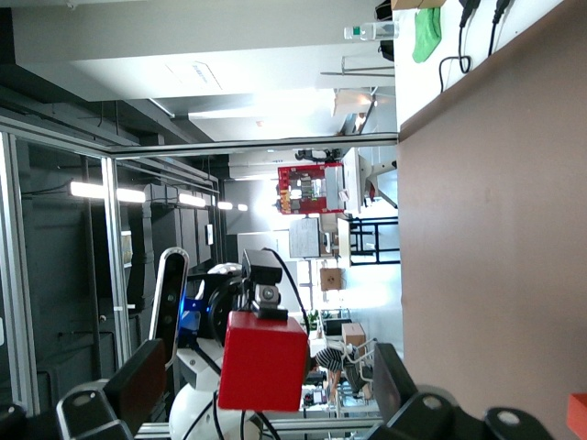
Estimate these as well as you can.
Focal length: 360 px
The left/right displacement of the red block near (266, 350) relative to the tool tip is 0.011 m left.
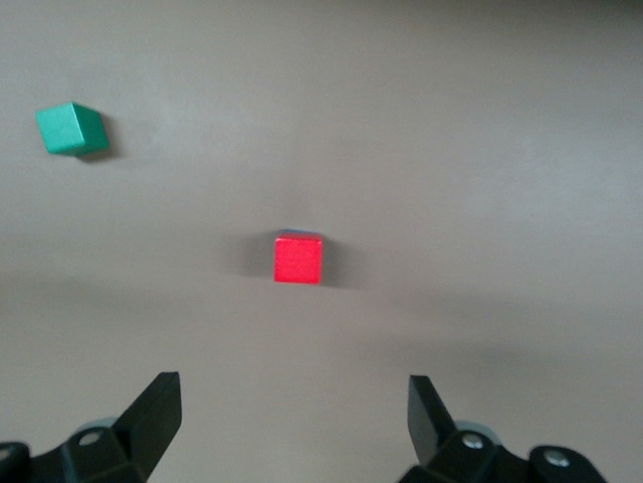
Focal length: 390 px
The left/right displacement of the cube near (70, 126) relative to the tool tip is 0.282 m left.
